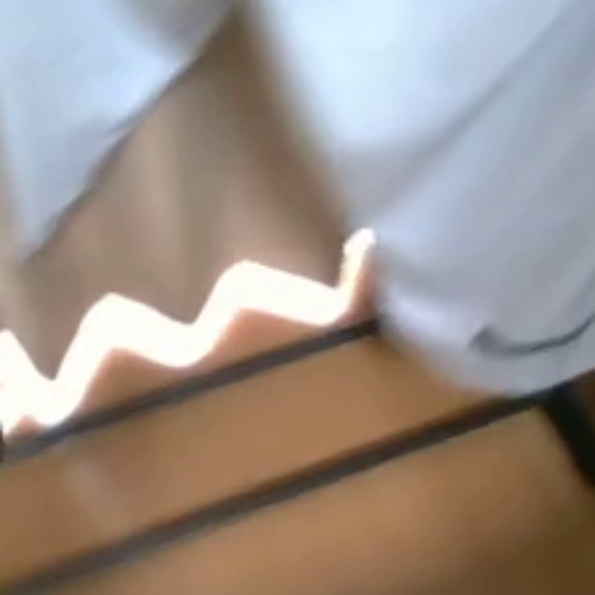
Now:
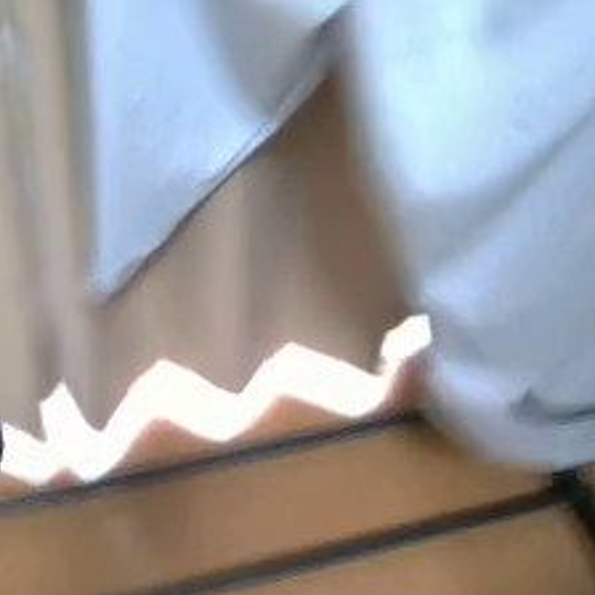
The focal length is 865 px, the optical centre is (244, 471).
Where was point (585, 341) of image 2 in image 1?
[542, 277]
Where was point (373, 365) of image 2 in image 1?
[331, 277]
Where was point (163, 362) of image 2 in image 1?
[108, 296]
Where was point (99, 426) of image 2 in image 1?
[51, 374]
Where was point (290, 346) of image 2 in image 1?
[243, 263]
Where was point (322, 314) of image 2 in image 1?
[271, 231]
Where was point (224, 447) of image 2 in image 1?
[187, 373]
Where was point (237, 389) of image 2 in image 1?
[190, 318]
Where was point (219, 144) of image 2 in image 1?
[130, 79]
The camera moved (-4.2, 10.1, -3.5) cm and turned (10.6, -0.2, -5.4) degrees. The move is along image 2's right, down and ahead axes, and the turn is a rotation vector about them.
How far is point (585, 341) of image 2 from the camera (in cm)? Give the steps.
Same point in image 1: (542, 277)
Lens distortion: small
Corrected for the turn = (542, 277) rotated by (-10.6, 0.2, 5.4) degrees = (548, 468)
Shift in y = 468 - 341 = 127 px
Pixels from centre = 468 - 471 = -3 px
Depth = (focal length * move down - pixels from centre * move ahead) / shift = (865 * 10.1 - (-3) * (-3.5)) / 127 = (8736.5 - 10.5) / 127 = 8726 / 127 = 68.7 cm
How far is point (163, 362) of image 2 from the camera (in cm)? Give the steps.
Same point in image 1: (108, 296)
Lens distortion: small
Corrected for the turn = (108, 296) rotated by (-10.6, 0.2, 5.4) degrees = (123, 447)
Shift in y = 447 - 362 = 85 px
Pixels from centre = 447 - 471 = -24 px
Depth = (focal length * move down - pixels from centre * move ahead) / shift = (865 * 10.1 - (-24) * (-3.5)) / 85 = (8736.5 - 84) / 85 = 8652.5 / 85 = 101.8 cm
